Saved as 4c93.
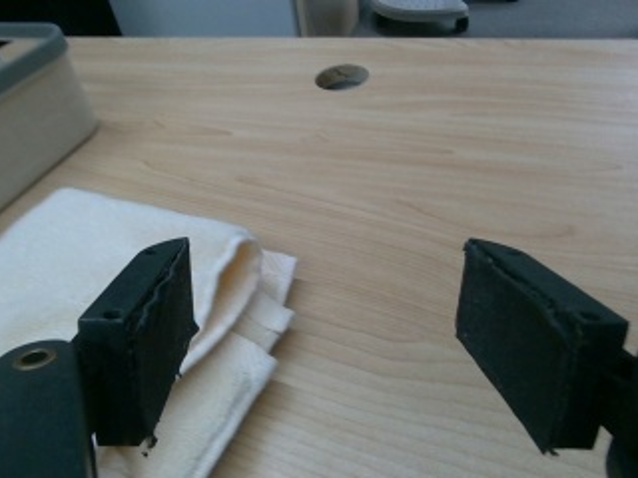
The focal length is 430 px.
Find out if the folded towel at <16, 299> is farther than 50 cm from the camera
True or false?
False
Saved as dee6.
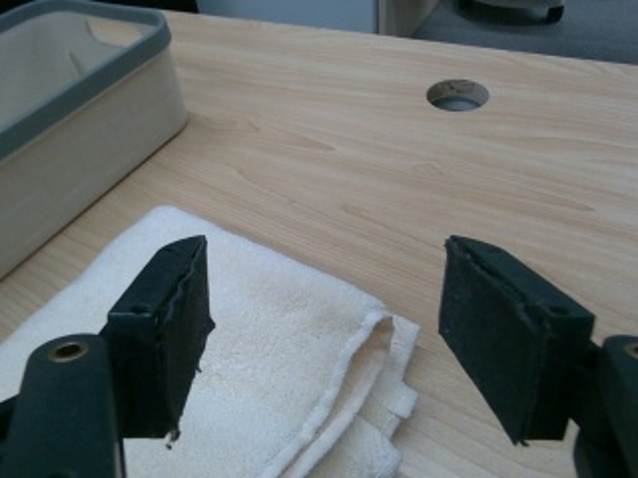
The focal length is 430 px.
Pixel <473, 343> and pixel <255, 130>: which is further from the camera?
Pixel <255, 130>
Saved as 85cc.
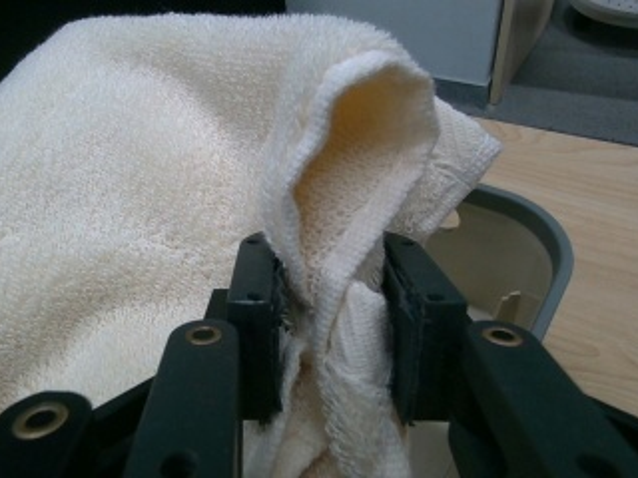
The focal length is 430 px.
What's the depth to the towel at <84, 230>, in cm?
10.5 cm
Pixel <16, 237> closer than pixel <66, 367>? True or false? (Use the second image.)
False
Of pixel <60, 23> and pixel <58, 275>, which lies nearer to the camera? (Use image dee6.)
Pixel <58, 275>
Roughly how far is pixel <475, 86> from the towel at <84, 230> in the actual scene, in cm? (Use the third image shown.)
143.5 cm
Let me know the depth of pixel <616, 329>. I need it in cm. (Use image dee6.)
22.3 cm
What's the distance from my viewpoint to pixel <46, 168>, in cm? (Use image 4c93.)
34.8 cm
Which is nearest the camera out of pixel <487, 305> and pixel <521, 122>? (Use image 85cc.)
Pixel <487, 305>
